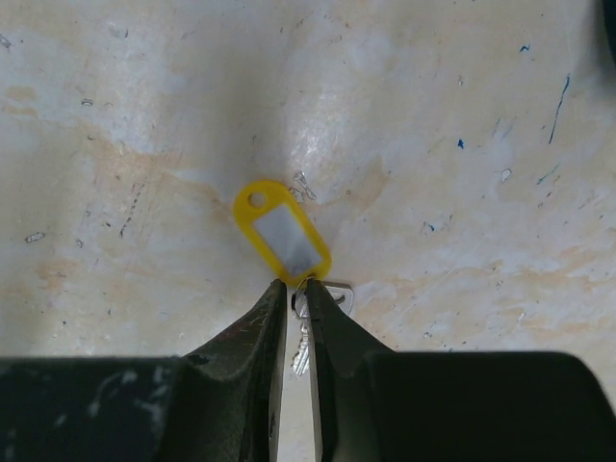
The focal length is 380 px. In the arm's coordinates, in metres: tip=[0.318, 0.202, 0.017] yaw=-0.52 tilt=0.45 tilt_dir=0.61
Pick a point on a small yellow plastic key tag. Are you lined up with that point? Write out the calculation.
Small yellow plastic key tag: at (272, 220)
Where the gripper would land: (297, 282)
Gap right in the picture: about -0.009 m
Gap up in the picture: about 0.028 m
Picture right, in the arm's axes = (cos(yaw), sin(yaw)) = (cos(-0.52), sin(-0.52)) = (0.868, -0.497)
Picture up, in the arm's axes = (-sin(yaw), cos(yaw)) = (0.497, 0.868)
Move = gap right * picture right + gap up * picture up = -0.009 * (0.868, -0.497) + 0.028 * (0.497, 0.868) = (0.006, 0.029) m
Goal = tip + move = (0.318, 0.202) + (0.006, 0.029) = (0.324, 0.231) m
Distance to move = sqrt(0.006^2 + 0.029^2) = 0.030 m
Lined up (within 0.02 m)? 0.030 >= 0.02, so no
